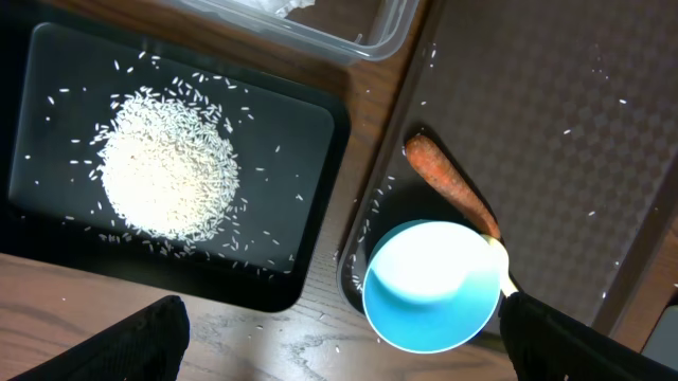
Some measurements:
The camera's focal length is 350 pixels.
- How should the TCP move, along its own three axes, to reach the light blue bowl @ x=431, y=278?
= 0.087m to the right, 0.149m down and 0.189m forward
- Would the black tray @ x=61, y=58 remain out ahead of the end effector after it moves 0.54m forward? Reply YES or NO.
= NO
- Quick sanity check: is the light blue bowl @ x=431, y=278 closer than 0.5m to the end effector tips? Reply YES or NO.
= YES
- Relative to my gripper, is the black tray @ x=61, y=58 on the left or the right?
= left
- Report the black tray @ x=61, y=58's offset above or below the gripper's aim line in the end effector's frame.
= 0.047m up
